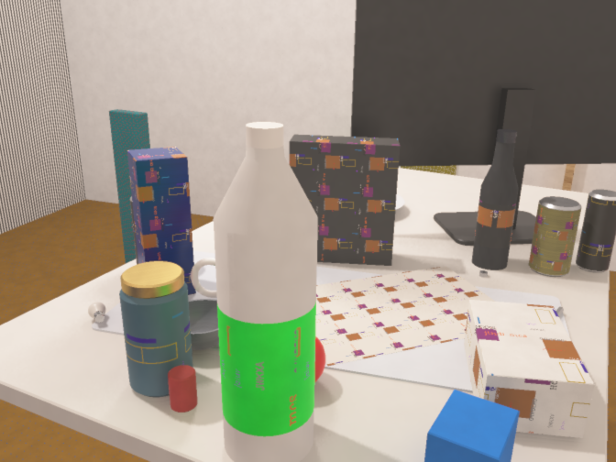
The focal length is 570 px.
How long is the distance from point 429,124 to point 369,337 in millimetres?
475

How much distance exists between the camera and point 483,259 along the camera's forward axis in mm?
952

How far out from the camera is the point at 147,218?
78.5 centimetres

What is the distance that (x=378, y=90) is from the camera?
1.011 metres

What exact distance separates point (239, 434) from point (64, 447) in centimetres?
155.5

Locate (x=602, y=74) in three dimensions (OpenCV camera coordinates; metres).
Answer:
(0.554, -0.294, 1.048)

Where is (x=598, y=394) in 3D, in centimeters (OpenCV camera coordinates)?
(33.0, 18.6, 63.5)

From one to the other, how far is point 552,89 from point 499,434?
2.537 ft

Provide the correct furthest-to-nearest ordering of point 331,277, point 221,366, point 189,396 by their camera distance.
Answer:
point 331,277
point 189,396
point 221,366

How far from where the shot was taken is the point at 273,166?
1.488 ft

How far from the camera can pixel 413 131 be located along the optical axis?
104.5 cm

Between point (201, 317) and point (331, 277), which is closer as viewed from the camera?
point (201, 317)

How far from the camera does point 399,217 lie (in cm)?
119.9

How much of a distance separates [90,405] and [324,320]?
311 mm

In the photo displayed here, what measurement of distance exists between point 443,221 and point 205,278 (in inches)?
20.06

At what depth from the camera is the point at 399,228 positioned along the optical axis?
113.6 centimetres

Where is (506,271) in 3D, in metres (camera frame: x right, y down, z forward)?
(0.334, 0.069, 0.946)

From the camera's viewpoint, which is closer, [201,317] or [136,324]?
[136,324]

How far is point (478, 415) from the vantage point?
0.505 metres

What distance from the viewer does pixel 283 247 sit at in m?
0.452

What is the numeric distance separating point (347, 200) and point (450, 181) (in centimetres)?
62.5

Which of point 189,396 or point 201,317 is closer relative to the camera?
point 189,396

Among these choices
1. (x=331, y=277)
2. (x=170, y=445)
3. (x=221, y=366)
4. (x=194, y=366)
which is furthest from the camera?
(x=331, y=277)
